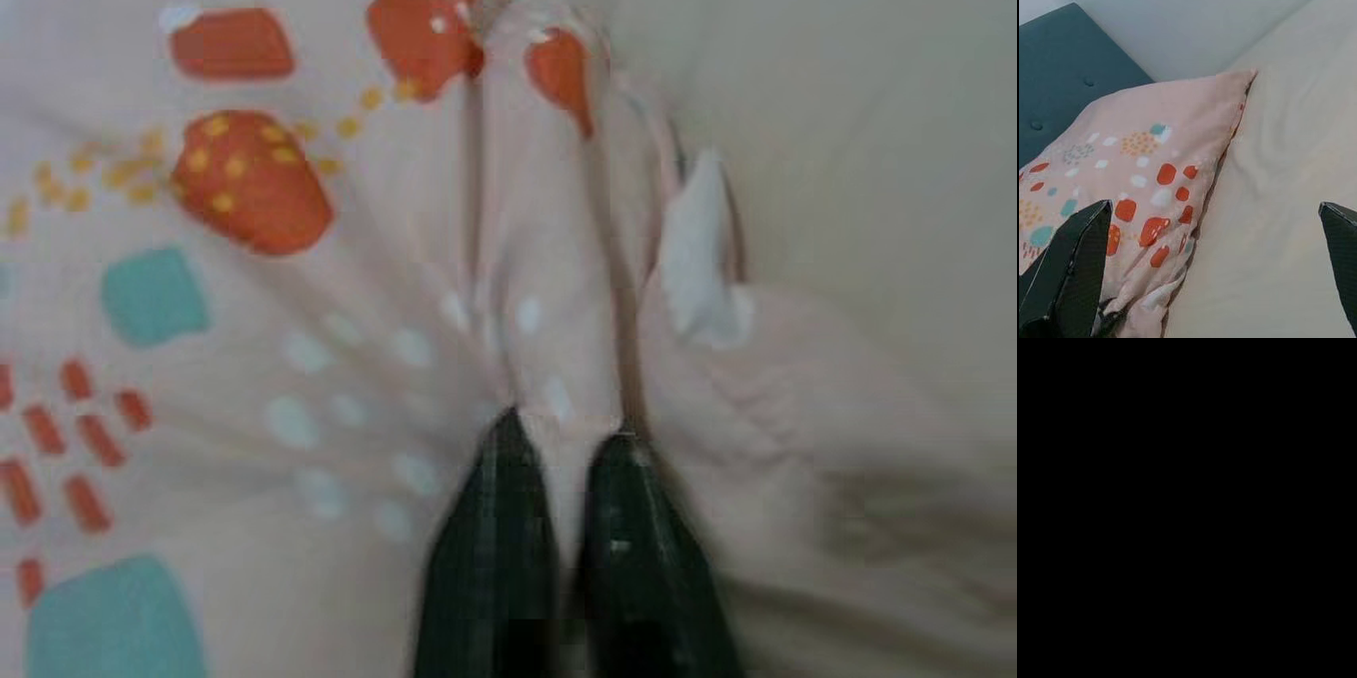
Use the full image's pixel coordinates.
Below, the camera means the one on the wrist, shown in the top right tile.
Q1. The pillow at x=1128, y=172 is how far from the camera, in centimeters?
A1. The depth is 51.1 cm.

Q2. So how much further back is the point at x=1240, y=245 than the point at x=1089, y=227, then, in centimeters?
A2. Depth difference is 30.2 cm.

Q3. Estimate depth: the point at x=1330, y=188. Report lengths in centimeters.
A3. Estimated at 33.9 cm.

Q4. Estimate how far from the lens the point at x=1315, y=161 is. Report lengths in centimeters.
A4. Depth: 38.0 cm.

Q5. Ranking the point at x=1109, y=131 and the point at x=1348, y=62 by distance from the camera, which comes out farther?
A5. That would be the point at x=1109, y=131.

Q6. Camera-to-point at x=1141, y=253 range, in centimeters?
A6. It's about 42.7 cm away.

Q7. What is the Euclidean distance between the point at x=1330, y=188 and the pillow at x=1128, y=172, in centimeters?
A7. 28.6 cm or so.

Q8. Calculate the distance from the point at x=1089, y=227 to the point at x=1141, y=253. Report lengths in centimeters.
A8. That's roughly 34.9 cm.

